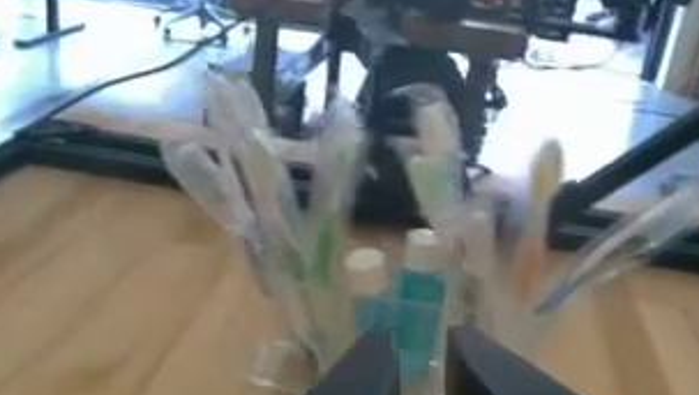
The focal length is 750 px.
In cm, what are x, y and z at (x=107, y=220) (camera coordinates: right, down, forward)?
(-20.8, 2.0, 64.4)

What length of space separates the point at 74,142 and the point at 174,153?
17.38 inches

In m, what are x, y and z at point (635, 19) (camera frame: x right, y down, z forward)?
(0.740, -0.459, 1.927)

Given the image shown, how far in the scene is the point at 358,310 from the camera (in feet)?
1.419

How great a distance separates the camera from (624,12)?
195.9cm

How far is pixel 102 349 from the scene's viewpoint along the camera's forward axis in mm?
475

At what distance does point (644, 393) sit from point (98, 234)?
0.437 meters

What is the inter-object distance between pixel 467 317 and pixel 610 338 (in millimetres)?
184

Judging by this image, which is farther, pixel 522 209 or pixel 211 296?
pixel 211 296

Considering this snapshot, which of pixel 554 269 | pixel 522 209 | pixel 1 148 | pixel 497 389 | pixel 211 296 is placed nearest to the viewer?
pixel 497 389

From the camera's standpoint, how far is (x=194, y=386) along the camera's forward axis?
0.450 m

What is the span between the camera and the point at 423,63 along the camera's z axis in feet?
2.039

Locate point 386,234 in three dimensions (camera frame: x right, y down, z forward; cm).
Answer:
(3.4, 3.4, 67.6)

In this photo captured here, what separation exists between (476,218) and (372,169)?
29.9 cm

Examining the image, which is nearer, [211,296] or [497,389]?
[497,389]

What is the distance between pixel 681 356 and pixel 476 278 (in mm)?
224

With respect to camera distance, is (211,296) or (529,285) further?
(211,296)

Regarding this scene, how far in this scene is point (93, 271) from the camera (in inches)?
22.16

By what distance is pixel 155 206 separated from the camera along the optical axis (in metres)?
0.680

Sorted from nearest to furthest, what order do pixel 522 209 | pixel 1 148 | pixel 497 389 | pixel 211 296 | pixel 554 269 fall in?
pixel 497 389
pixel 522 209
pixel 211 296
pixel 554 269
pixel 1 148

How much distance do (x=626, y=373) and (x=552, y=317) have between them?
0.133 meters

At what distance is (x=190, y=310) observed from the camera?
52.9cm

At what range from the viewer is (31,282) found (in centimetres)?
53.9
